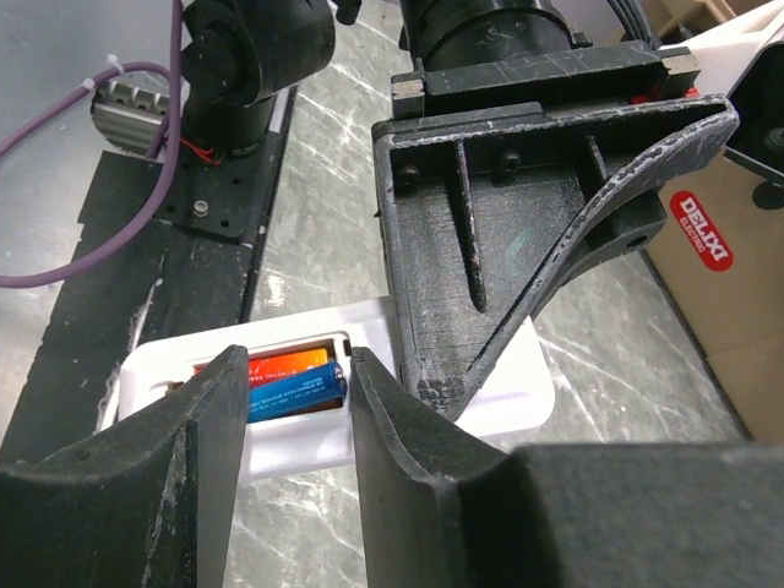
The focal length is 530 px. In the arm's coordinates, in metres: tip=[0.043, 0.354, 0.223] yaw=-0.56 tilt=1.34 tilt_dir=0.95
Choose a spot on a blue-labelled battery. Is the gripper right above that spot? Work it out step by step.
Blue-labelled battery: pixel (316, 386)
Where the gripper would land: (288, 368)
Offset right in the image ~ 0.007 m
Offset up in the image ~ -0.006 m
Image right, in the arm's axes = (cos(yaw), sin(yaw)) = (cos(-0.56), sin(-0.56)) = (0.847, -0.531)
Image up, in the arm's axes = (-sin(yaw), cos(yaw)) = (0.531, 0.847)
Move = offset right * image right + offset up * image up = 0.007 * (0.847, -0.531) + (-0.006) * (0.531, 0.847) = (0.003, -0.009) m
New position = tip + move = (0.043, 0.354) + (0.003, -0.009) = (0.046, 0.345) m
Distance to move = sqrt(0.003**2 + (-0.009)**2) = 0.009 m
Lined up (within 0.02 m)? 0.009 < 0.02, so yes
